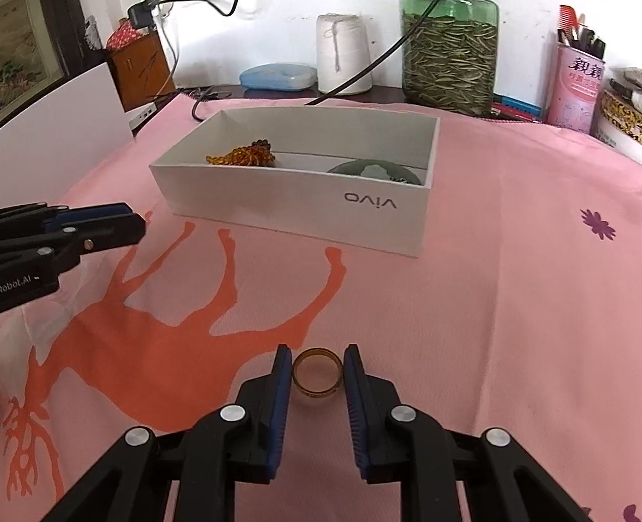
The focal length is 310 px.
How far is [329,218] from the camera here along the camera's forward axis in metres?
0.169

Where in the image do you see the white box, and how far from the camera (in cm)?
(298, 210), 17.3 cm

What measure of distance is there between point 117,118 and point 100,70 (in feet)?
0.268

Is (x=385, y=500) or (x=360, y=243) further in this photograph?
(x=360, y=243)

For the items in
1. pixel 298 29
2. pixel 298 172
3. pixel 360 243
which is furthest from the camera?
pixel 298 29

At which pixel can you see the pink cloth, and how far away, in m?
(521, 302), 0.136 m

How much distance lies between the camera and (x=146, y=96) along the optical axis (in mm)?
1686

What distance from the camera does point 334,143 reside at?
0.768ft

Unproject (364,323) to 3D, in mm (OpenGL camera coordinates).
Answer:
(20, -29, -141)

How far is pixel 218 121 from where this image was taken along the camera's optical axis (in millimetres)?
243

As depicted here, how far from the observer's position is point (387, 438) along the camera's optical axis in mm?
69

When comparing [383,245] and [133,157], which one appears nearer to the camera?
[383,245]

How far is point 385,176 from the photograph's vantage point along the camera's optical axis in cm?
18.2

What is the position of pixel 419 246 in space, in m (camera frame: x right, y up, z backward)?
(0.052, 0.008, -0.159)

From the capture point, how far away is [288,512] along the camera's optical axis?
3.39 inches

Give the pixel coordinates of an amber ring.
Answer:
[317,373]

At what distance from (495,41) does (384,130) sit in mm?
198

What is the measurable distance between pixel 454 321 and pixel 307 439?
0.084 meters

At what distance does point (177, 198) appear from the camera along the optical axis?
0.206 metres

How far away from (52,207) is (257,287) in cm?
14.8
